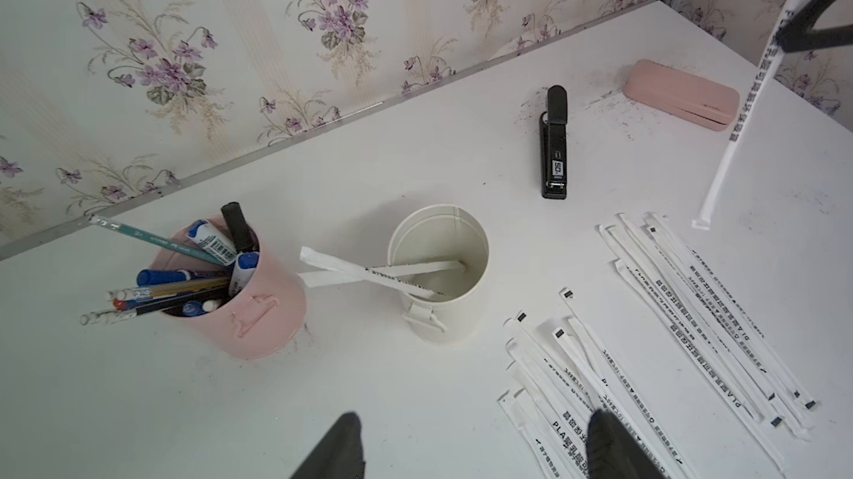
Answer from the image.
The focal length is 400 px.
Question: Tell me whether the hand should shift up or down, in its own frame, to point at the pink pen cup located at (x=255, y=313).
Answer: It's down in the gripper's frame.

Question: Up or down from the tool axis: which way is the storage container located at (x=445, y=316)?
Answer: Move down.

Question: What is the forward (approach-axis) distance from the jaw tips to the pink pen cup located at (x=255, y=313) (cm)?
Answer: Looks like 21 cm.

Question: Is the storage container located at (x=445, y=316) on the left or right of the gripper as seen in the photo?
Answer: Left, no doubt.

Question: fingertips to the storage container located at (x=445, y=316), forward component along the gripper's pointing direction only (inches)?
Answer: 8 in along the approach axis.

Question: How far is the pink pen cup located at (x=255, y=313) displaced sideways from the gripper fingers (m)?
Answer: About 0.20 m left.

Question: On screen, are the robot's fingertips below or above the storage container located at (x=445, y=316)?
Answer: In the photo, the robot's fingertips are below the storage container located at (x=445, y=316).

